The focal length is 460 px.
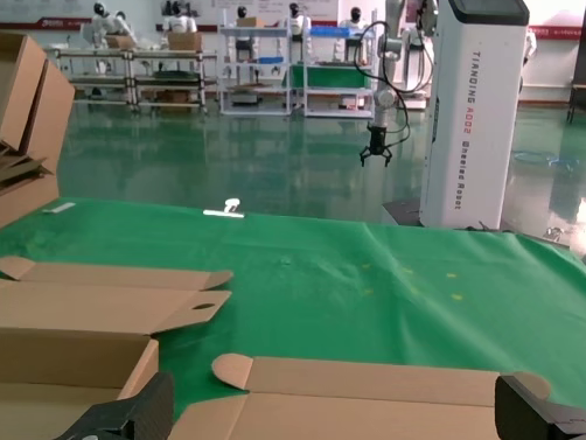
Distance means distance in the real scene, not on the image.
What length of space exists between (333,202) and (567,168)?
2.011 metres

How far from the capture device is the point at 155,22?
5.675m

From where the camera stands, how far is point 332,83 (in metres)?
5.265

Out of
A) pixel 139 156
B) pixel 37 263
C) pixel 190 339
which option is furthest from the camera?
pixel 139 156

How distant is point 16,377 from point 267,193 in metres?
2.579

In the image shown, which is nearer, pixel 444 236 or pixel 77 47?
pixel 444 236

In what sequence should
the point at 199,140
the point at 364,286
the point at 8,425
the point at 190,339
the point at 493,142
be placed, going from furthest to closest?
the point at 199,140 → the point at 493,142 → the point at 364,286 → the point at 190,339 → the point at 8,425

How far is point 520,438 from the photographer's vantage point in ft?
0.430

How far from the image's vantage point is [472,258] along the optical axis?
672mm

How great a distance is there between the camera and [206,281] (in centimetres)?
59.8

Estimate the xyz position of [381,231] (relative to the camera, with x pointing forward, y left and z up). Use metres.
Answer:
(0.757, -0.147, -0.019)

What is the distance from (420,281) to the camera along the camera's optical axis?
60.5cm

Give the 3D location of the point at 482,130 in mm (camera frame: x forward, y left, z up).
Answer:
(1443, -619, 293)

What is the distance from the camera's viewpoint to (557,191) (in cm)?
291.8

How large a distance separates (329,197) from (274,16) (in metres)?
3.554

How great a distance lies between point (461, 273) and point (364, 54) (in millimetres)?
5068

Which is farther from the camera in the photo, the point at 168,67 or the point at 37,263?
the point at 168,67

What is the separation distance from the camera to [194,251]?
684 millimetres

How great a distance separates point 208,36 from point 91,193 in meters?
3.437

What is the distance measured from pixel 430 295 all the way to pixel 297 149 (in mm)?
3526

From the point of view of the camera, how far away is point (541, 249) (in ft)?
2.288

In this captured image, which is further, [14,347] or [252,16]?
[252,16]

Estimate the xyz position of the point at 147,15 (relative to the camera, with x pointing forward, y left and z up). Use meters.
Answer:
(5.654, 1.803, 2.543)
